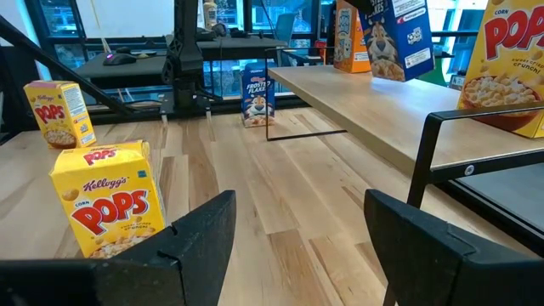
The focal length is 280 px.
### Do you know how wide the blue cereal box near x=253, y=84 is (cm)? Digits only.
7.4

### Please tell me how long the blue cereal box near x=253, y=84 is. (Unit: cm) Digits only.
12.5

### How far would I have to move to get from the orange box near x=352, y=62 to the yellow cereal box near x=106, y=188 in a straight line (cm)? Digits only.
39.3

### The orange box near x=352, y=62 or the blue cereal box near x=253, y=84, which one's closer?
orange box

